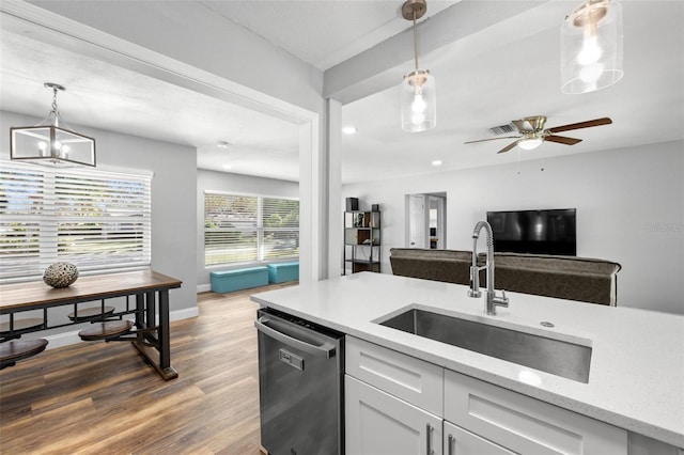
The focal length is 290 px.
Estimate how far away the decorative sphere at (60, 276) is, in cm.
243.0
